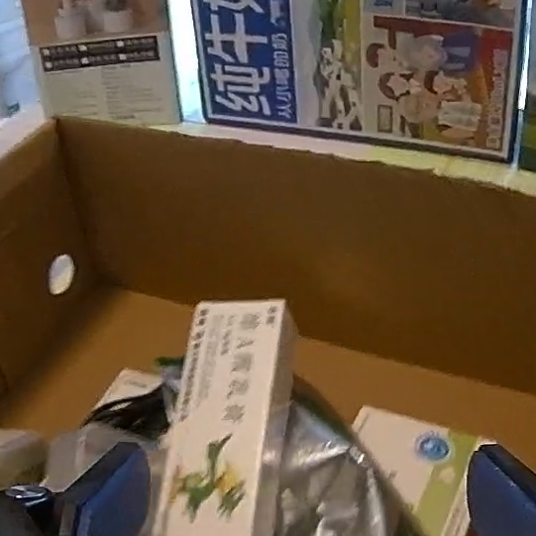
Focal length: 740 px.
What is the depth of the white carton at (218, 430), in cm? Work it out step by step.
Real span ≈ 4.3 cm
Edge pixels: (173, 423), (283, 440)
Apparent span = sqrt((283 - 173)^2 + (440 - 423)^2) = 111 px
Depth = focal length * real span / apparent span = 740 * 4.3 / 111 = 28.7 cm
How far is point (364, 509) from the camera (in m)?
0.267
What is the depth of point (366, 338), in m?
0.417
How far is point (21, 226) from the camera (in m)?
0.397
